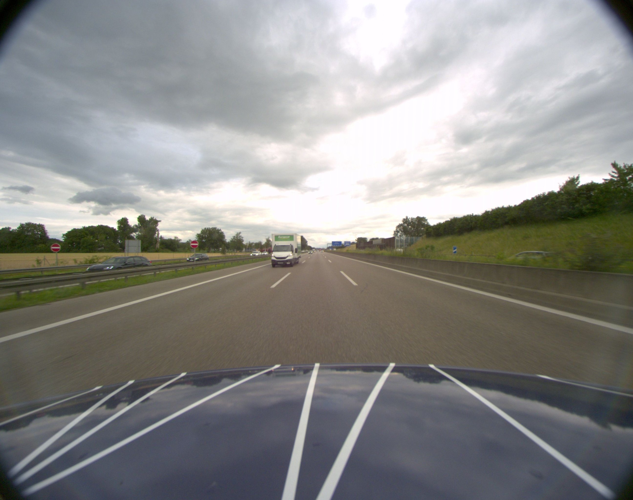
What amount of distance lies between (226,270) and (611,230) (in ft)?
152

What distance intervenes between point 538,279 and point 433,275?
17.1 feet

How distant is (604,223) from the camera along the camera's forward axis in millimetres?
30264

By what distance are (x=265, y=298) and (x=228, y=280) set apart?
20.2ft

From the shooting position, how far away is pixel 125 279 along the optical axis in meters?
11.2

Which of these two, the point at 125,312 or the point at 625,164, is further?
the point at 625,164

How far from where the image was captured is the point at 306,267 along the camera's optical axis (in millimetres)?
20544

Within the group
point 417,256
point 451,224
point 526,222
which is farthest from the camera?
point 451,224

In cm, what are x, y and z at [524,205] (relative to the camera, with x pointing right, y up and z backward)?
(4164, 939, -4486)

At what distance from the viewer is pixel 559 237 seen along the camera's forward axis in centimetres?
3321

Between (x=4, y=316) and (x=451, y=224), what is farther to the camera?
(x=451, y=224)

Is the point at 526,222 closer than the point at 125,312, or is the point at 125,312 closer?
the point at 125,312

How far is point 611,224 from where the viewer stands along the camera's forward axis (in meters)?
28.9

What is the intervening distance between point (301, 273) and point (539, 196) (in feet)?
169

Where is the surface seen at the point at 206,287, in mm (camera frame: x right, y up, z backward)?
(-5253, -1654, -10483)

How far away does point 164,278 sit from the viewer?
1375cm

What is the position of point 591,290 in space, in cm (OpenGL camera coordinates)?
(593, -83, -482)

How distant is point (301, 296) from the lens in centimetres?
802

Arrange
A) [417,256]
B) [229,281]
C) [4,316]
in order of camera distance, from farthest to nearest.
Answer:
[417,256] > [229,281] > [4,316]

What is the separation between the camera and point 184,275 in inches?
599

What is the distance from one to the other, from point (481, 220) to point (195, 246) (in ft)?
207

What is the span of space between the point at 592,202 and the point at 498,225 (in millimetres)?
16899

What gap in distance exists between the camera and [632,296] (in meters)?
4.18
